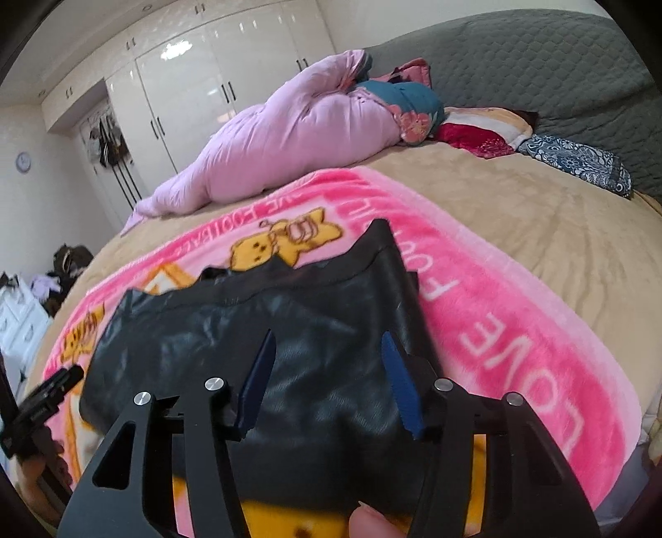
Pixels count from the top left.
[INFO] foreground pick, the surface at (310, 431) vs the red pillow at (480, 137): the surface at (310, 431)
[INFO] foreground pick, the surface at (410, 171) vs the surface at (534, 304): the surface at (534, 304)
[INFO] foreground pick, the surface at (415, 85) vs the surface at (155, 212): the surface at (415, 85)
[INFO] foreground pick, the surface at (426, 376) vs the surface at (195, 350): the surface at (426, 376)
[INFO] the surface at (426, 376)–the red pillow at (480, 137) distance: 79.3 cm
